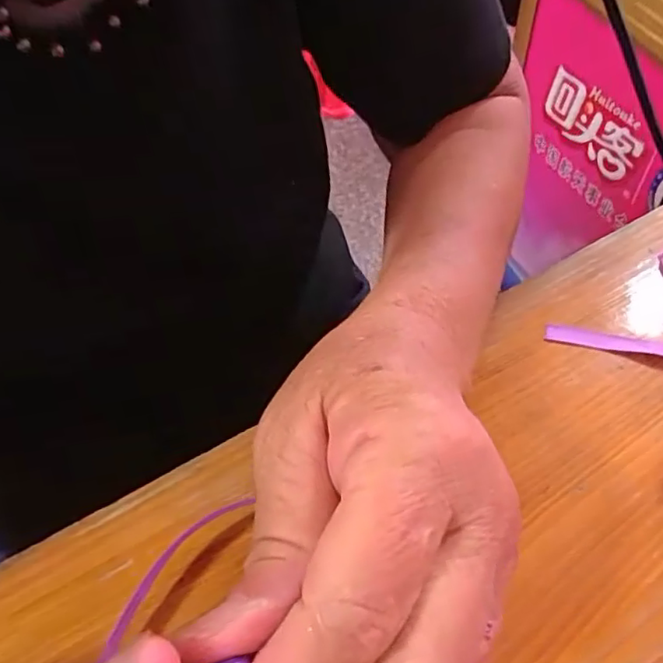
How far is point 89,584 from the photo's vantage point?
210mm

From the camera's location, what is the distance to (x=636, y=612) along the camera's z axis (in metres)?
0.178

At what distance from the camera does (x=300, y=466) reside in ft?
0.464

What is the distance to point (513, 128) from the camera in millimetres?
302

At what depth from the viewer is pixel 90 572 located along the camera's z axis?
21.2 centimetres

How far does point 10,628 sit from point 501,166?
0.265 m

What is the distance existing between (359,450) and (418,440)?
13mm

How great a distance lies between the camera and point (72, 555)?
0.217m

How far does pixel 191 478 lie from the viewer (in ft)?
0.764

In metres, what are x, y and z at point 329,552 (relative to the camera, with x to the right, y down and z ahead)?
(0.000, 0.044, 0.114)

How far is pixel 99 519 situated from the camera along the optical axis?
0.744 ft

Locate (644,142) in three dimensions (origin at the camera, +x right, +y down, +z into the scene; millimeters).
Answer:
(353, -208, 641)

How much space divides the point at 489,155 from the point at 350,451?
0.661ft

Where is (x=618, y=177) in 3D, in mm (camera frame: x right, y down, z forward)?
(352, -184, 698)

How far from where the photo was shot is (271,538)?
13.4 centimetres
